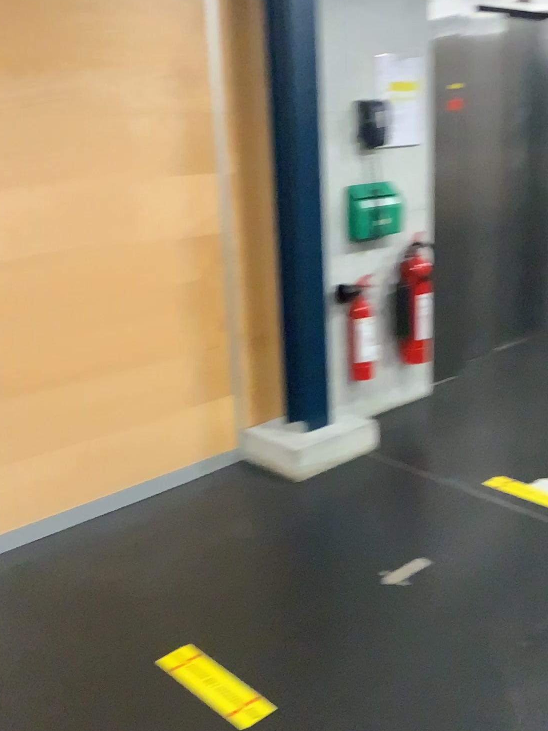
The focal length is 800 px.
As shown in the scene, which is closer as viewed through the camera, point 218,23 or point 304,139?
point 218,23

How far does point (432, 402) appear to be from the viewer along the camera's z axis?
4.25 meters

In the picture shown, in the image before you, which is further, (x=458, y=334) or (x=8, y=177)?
(x=458, y=334)

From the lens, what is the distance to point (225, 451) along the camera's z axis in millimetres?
3716

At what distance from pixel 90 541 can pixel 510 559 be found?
1556 millimetres

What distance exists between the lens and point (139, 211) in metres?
3.19

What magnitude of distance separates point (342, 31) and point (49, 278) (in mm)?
1752

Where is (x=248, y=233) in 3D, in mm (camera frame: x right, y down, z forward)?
(-110, -566, 3427)

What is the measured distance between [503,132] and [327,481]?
2245 mm

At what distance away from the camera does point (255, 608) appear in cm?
258

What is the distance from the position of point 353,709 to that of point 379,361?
228 cm

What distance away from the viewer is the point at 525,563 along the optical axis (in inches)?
108

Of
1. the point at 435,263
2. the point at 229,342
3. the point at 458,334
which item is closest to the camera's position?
the point at 229,342

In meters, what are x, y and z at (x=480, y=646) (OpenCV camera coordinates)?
(0.60, 0.82, 2.33)

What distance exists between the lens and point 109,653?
7.91 feet

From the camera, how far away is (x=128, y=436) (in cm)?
335

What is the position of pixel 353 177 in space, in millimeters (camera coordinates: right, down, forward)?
(380, -901, 3800)

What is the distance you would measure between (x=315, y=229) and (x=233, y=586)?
1673mm

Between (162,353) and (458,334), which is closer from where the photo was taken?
(162,353)

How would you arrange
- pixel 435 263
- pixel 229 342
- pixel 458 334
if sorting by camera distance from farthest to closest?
pixel 458 334 → pixel 435 263 → pixel 229 342

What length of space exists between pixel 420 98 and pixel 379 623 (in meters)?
2.70

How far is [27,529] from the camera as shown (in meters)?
3.12

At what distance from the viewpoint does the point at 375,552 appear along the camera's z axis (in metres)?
2.87
